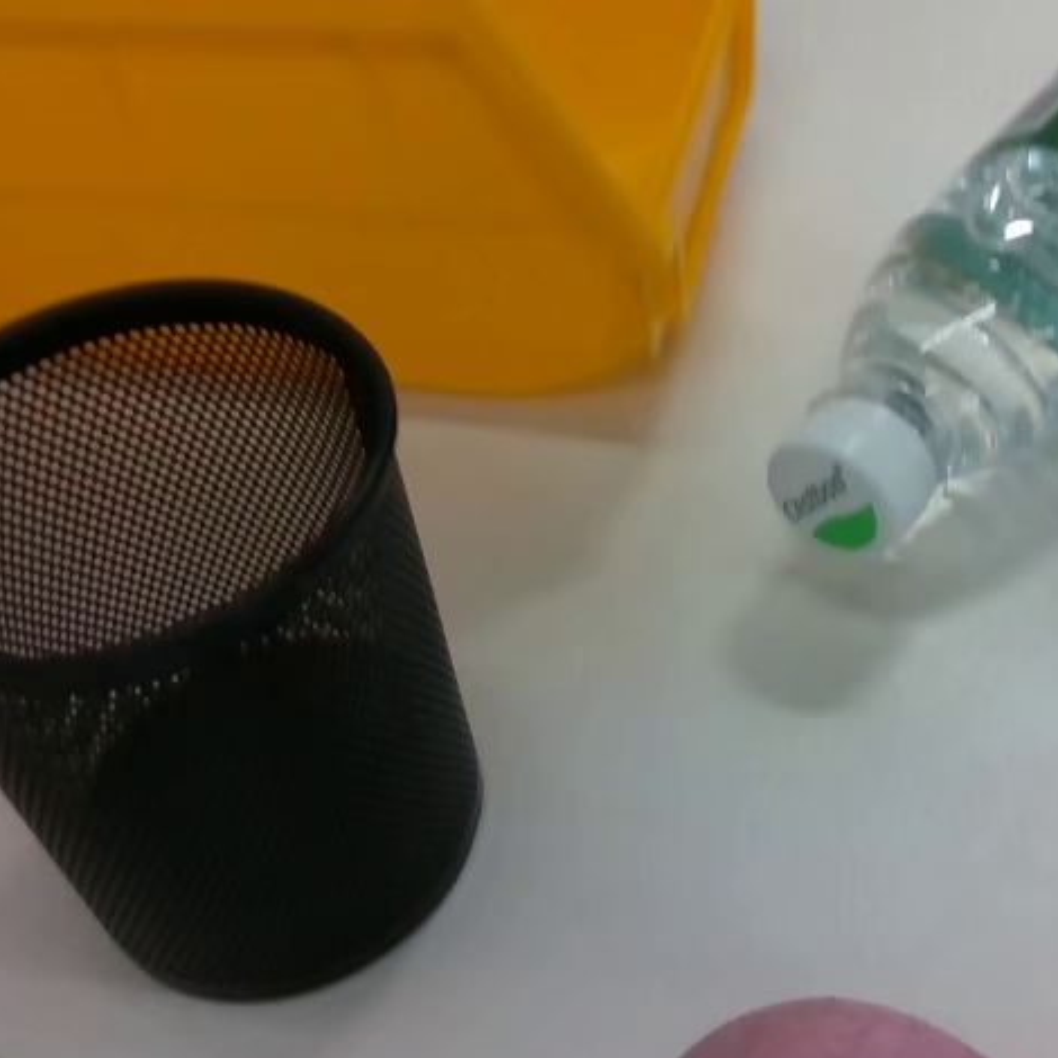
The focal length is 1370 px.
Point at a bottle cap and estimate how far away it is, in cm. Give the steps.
Position in the image: (854, 480)
Opposite edges: (804, 531), (908, 421)
Size in pixels = sqrt((908 - 804)^2 + (531 - 421)^2) = 151 px
Real size: about 3.1 cm
Distance = focal length * real size / size in pixels = 1370 * 3.1 / 151 = 28.1 cm
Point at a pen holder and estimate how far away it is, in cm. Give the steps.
Position in the image: (158, 599)
Opposite edges: (88, 300), (246, 996)
Size in pixels = sqrt((246 - 88)^2 + (996 - 300)^2) = 714 px
Real size: about 12.4 cm
Distance = focal length * real size / size in pixels = 1370 * 12.4 / 714 = 23.8 cm
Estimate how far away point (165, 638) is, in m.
0.176
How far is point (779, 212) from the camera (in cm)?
40.4
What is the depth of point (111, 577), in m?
0.246
